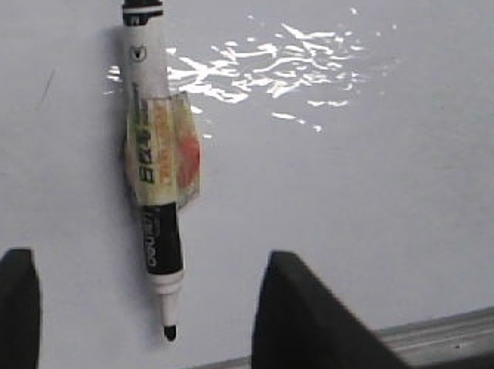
**Question:** What distance is the marker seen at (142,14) from the robot's fingertips? A rough figure will do.
**Answer:** Roughly 15 centimetres.

